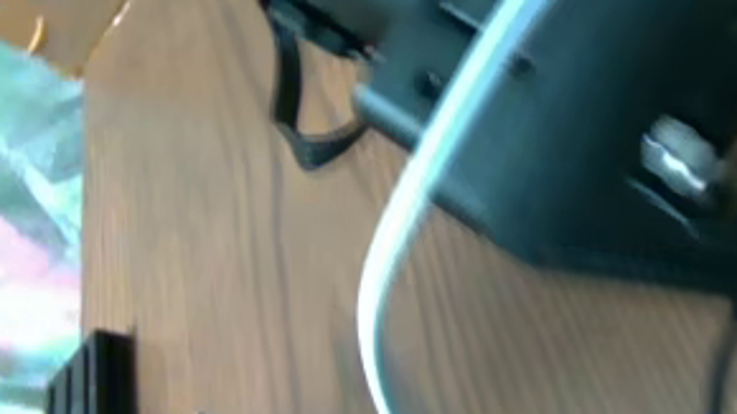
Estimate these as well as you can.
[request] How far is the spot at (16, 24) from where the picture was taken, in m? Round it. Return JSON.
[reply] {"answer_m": 0.78}
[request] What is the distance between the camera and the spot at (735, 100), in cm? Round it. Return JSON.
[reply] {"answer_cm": 9}
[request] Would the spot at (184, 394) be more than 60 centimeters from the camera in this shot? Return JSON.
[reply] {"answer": false}
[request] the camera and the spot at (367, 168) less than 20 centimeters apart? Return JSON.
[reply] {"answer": false}
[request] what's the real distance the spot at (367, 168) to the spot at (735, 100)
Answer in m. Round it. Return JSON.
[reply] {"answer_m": 0.30}
